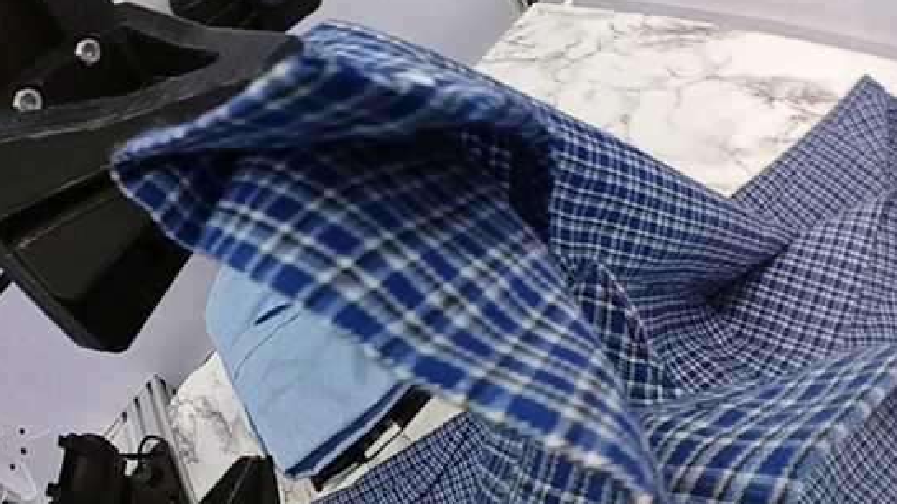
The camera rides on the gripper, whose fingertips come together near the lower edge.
How far does the hand need to go straight ahead to be even with the cloth @ (x=769, y=356)?
Roughly 5.4 in.

How far left/right must the TCP travel to sit in line with the cloth @ (x=769, y=356)?
Right 8.2 in.

